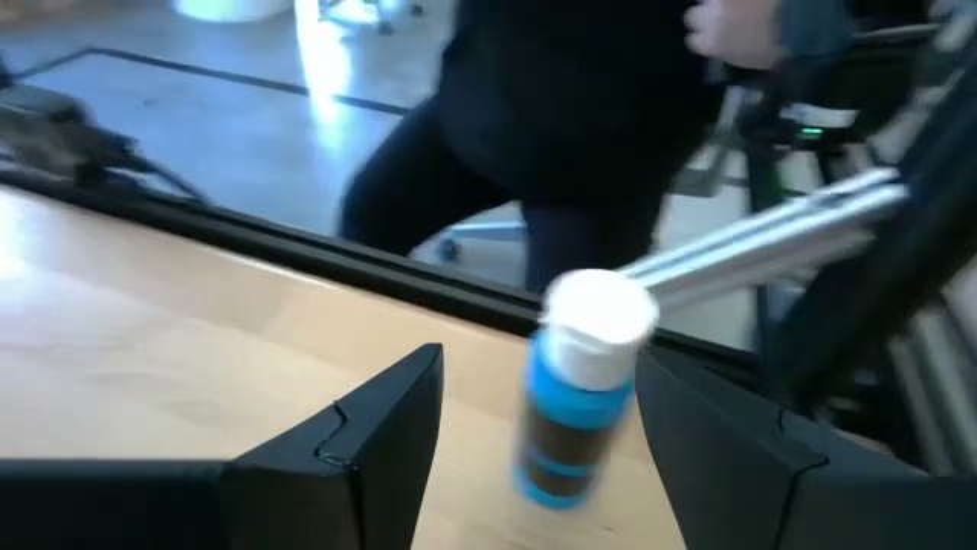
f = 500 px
[request] Compute the up-down displacement of the bottle at (573,404) from the gripper's pointing axis in the gripper frame. Reply in plain English.
[reply] The bottle at (573,404) is 0.025 m down.
[request] What forward distance along the approach axis separates the fingertips from the bottle at (573,404)? Reply in plain English.
[reply] 0.022 m from the fingertips.
[request] Left or right of the claw is the bottle at (573,404)? Reply in plain English.
[reply] Right, I think.
